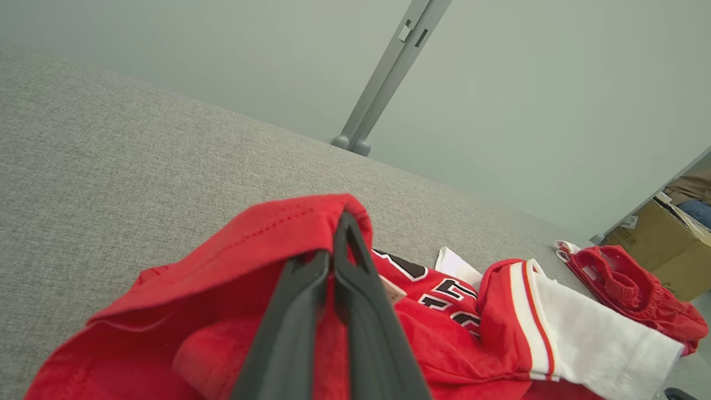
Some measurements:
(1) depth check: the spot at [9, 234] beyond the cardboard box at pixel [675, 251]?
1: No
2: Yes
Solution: 1
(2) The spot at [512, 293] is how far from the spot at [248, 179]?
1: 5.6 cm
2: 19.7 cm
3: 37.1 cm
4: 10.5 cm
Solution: 2
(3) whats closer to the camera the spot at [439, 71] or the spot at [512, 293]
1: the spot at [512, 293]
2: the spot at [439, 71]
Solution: 1
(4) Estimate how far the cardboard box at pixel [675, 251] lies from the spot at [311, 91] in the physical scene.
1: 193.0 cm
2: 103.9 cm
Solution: 2
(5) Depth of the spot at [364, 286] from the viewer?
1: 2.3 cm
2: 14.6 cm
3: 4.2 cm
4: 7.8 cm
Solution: 4
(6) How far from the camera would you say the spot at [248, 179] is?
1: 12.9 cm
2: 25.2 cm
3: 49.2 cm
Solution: 2
